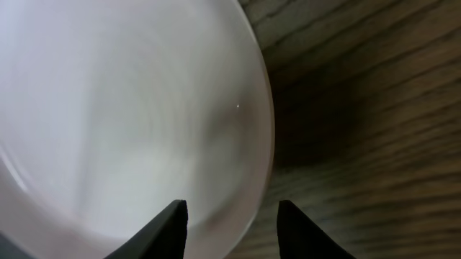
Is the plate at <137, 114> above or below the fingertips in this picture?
Above.
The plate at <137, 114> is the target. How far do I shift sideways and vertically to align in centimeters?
Left: 5.0 cm and up: 2.5 cm.
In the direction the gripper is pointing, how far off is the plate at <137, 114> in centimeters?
4.7 cm.
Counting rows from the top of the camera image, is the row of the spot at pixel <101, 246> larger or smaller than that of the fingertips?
Larger.
